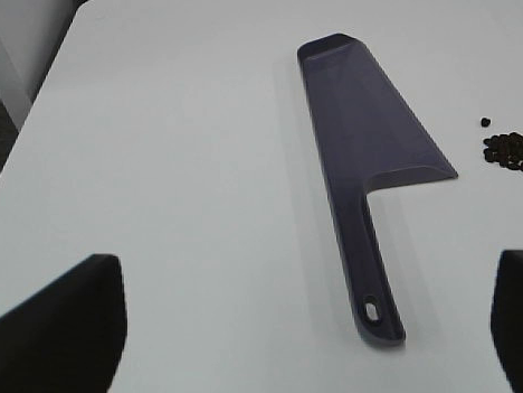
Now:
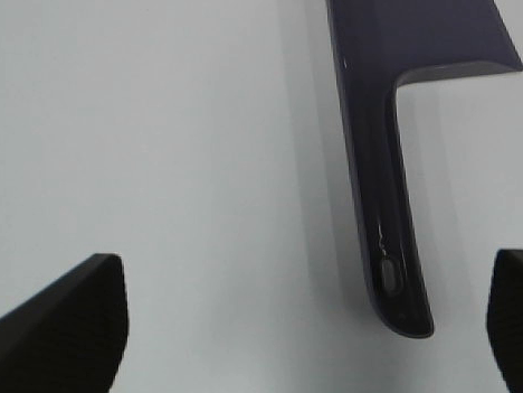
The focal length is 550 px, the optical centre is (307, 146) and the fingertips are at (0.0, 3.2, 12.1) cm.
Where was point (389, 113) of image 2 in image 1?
[364, 205]
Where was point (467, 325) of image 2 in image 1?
[436, 347]
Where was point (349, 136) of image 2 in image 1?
[335, 221]
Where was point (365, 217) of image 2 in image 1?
[350, 271]
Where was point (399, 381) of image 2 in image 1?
[384, 388]
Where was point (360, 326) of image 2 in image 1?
[351, 350]
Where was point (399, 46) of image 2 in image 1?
[368, 166]
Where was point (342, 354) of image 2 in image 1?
[337, 371]
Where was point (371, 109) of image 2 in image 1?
[350, 204]
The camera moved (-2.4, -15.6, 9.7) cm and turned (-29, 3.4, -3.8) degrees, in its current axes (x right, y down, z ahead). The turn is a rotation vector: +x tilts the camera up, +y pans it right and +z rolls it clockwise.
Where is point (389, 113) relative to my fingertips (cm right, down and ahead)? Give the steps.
Match in image 1: (364, 205)
Lens distortion: small
With the camera's turn undone = (364, 205) rotated by (29, -3.4, 3.8) degrees = (339, -83)
Shift in y = -83 − 113 = -196 px
Pixels from centre = -83 − 146 = -229 px
Depth = (focal length × move down − pixels from centre × move ahead) / shift = (550 × (-15.6) − (-229) × 9.7) / (-196) = (-8580 − (-2221.3)) / (-196) = -6358.7 / (-196) = 32.4 cm
Right of the camera = (x − centre x) × depth / focal length = (389 − 307) × 32.4 / 550 = 4.8 cm
Down from the camera = (y − centre y) × depth / focal length = (113 − 146) × 32.4 / 550 = -1.9 cm
From the fingertips = (right, down, depth) − fingertips = (4.8, -1.9, 32.4) − (0.0, 3.2, 12.1) = (4.8, -5.1, 20.3) cm
Would the fingertips close on that exact spot? no
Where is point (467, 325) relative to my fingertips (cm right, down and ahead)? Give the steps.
Match in image 1: (436, 347)
Lens distortion: small
With the camera's turn undone = (436, 347) rotated by (29, -3.4, 3.8) degrees = (392, 66)
Shift in y = 66 − 325 = -259 px
Pixels from centre = 66 − 146 = -80 px
Depth = (focal length × move down − pixels from centre × move ahead) / shift = (550 × (-15.6) − (-80) × 9.7) / (-259) = (-8580 − (-776)) / (-259) = -7804 / (-259) = 30.1 cm
Right of the camera = (x − centre x) × depth / focal length = (467 − 307) × 30.1 / 550 = 8.8 cm
Down from the camera = (y − centre y) × depth / focal length = (325 − 146) × 30.1 / 550 = 9.8 cm
From the fingertips = (right, down, depth) − fingertips = (8.8, 9.8, 30.1) − (0.0, 3.2, 12.1) = (8.8, 6.6, 18.0) cm
Would the fingertips close on that exact spot? no
